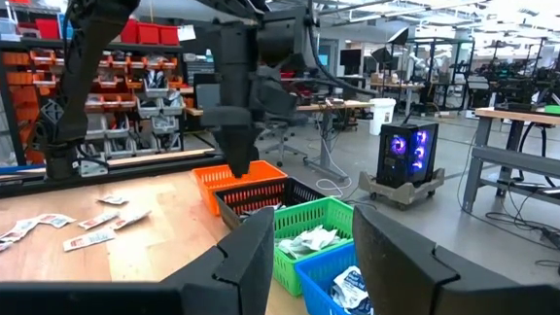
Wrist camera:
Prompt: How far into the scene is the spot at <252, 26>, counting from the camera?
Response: Roughly 1.4 feet

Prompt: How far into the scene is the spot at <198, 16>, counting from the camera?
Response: Roughly 15.7 feet

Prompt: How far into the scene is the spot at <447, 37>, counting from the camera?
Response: Roughly 16.2 feet

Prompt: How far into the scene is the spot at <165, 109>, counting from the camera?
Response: Roughly 7.2 feet

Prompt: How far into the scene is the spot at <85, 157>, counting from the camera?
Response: Roughly 2.3 feet

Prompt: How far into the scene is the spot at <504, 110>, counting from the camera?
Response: Roughly 6.9 feet

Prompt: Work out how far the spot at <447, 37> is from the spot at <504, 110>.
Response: Roughly 11.2 feet

